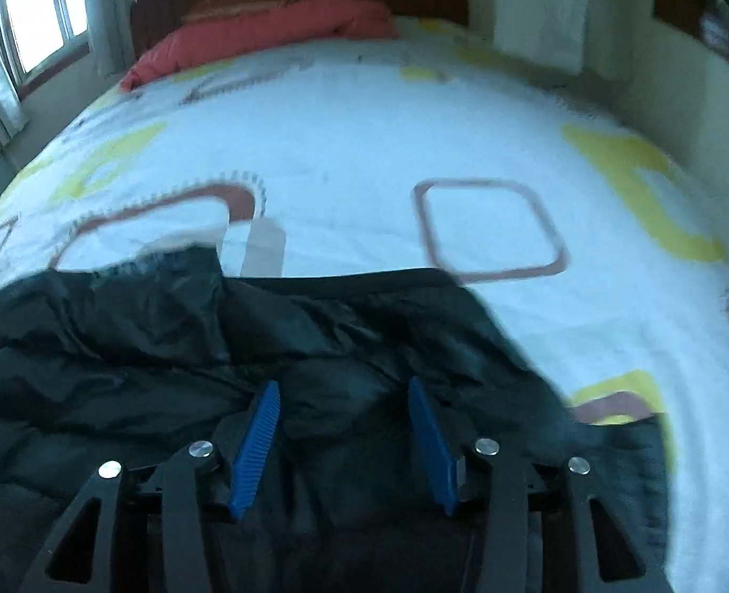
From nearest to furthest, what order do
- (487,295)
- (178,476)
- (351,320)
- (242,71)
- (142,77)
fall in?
(178,476)
(351,320)
(487,295)
(242,71)
(142,77)

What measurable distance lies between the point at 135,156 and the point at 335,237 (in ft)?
1.121

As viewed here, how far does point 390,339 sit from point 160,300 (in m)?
0.114

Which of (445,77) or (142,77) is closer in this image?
(445,77)

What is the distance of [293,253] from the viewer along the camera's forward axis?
0.200m

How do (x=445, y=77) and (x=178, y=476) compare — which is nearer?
(x=178, y=476)

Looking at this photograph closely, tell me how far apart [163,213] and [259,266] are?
127 mm

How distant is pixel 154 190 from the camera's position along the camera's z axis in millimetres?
261

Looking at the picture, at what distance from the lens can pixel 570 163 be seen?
0.282 metres

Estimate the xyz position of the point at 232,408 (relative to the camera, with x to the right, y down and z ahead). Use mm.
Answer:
(-58, 49, 129)

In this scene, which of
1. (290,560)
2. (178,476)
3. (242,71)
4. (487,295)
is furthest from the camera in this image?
(242,71)

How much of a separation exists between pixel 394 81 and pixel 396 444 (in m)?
0.497

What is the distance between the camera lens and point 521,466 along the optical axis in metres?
0.065

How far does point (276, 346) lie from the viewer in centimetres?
13.6

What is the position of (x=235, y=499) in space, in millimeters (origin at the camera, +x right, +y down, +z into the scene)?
(-29, 46, 59)

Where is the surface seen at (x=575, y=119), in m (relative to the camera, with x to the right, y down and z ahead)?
(0.327, -0.272, 0.367)

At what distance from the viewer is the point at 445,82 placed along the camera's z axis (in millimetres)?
430

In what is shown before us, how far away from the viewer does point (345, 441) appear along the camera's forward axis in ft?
0.410

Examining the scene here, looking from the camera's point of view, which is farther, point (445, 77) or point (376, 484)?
point (445, 77)

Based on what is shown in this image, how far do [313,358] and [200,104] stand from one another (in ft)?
1.671

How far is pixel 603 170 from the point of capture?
28.0 centimetres

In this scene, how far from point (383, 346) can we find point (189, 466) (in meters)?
0.098

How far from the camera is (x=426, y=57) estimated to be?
0.561 meters
